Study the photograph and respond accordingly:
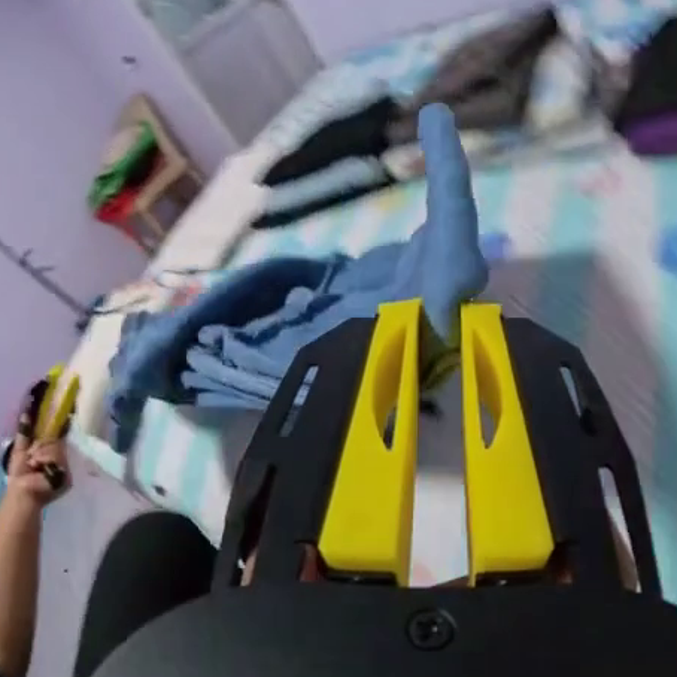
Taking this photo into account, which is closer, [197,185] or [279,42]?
[279,42]

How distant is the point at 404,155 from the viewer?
0.633 m

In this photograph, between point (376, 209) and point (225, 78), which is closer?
point (376, 209)

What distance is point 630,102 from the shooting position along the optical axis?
1.322 feet

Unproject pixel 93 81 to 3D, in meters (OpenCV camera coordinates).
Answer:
(-1.597, -1.482, 2.121)

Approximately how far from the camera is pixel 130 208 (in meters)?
2.128

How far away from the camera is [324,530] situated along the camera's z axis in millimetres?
67

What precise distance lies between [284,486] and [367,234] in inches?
24.11

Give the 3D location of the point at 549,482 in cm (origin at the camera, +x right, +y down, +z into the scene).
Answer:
(3.6, 2.6, 6.5)

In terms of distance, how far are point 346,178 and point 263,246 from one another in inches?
8.71

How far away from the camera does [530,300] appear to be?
410 millimetres

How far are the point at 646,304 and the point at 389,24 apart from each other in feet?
4.670

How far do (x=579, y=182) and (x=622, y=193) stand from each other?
6.4 cm

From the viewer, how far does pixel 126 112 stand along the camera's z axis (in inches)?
85.74

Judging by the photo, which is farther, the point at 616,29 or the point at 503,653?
the point at 616,29

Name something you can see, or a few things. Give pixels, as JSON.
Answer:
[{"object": "blue shorts", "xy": [319, 309]}]

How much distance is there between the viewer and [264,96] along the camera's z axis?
181.0 centimetres

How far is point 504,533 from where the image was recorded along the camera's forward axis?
61 mm
